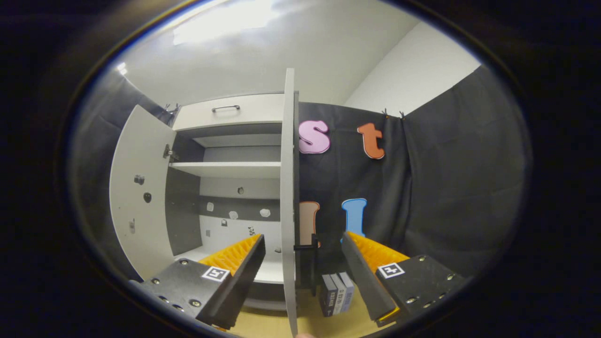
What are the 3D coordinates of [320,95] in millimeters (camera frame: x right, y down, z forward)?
(292, -1337, 2017)

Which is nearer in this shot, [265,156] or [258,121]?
[258,121]

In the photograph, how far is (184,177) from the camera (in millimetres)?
541

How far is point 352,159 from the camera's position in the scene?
32.66 inches

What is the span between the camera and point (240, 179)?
0.718m

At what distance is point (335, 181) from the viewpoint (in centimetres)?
79.8

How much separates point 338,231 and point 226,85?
224.5cm

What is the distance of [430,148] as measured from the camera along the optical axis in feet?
2.214

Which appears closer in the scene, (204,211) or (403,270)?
(403,270)

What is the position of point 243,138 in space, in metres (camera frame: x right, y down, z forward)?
(-0.256, -0.171, 0.618)

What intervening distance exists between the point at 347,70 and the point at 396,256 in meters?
2.155

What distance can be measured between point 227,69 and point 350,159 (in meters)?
1.816

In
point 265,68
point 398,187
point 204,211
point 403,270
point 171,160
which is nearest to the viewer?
point 403,270

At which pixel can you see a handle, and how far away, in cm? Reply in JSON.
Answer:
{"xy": [225, 109], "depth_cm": 48.2}

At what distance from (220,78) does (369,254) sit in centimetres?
222.4

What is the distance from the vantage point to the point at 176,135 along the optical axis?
459mm

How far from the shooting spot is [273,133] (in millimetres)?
580

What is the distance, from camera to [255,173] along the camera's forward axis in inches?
22.63
